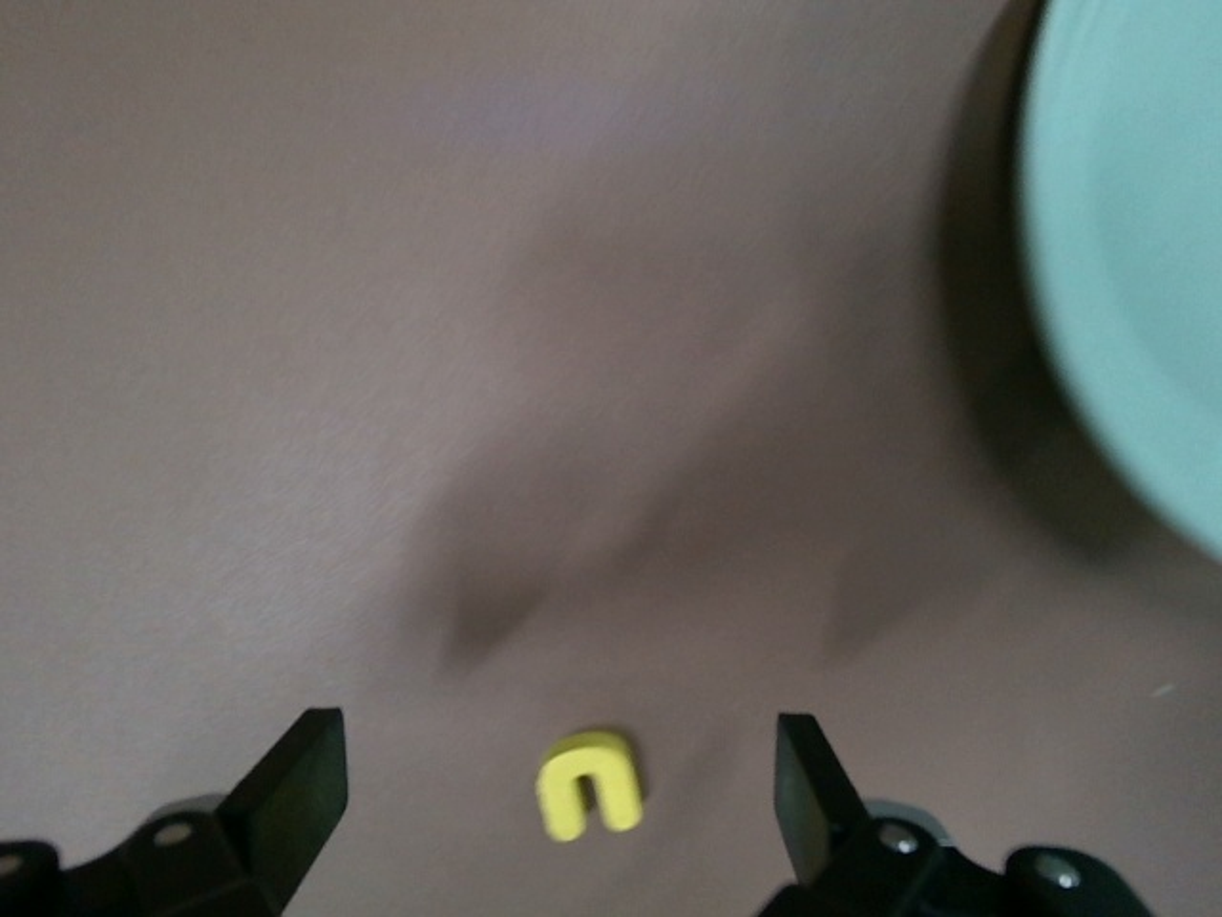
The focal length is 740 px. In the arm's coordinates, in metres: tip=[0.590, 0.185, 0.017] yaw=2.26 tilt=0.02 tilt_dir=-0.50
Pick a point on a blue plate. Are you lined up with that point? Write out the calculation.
Blue plate: at (1121, 109)
Spot straight below the gripper: (574, 685)
Gap right in the picture ≈ 0.124 m
Gap up in the picture ≈ 0.135 m
Picture right, in the arm's axes = (cos(yaw), sin(yaw)) = (cos(2.26), sin(2.26)) = (-0.636, 0.772)
Picture up, in the arm's axes = (-sin(yaw), cos(yaw)) = (-0.772, -0.636)
Move = gap right · picture right + gap up · picture up = 0.124 · (-0.636, 0.772) + 0.135 · (-0.772, -0.636) = (-0.183, 0.010) m
Target = tip + move = (0.590, 0.185) + (-0.183, 0.010) = (0.407, 0.195) m
Length of the move = √((-0.183)² + 0.010²) = 0.183 m
Lined up (within 0.02 m)? 0.183 ≥ 0.02, so no
